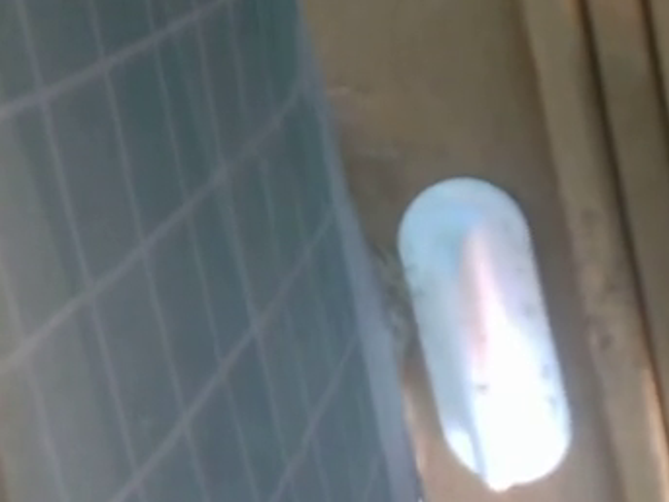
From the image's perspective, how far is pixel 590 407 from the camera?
0.498ft

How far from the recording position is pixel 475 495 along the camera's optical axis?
0.532ft

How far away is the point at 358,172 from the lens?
151 mm

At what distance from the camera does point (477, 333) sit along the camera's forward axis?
0.149 meters

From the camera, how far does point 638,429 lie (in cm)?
14.9

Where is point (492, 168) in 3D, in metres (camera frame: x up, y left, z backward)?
(0.010, -0.020, -0.144)

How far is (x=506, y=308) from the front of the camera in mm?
147

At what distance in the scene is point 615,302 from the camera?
5.68 inches

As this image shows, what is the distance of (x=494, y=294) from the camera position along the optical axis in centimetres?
14.7

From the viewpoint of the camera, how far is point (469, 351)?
150 mm

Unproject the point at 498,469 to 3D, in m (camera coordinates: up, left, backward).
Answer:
(-0.029, -0.022, -0.155)
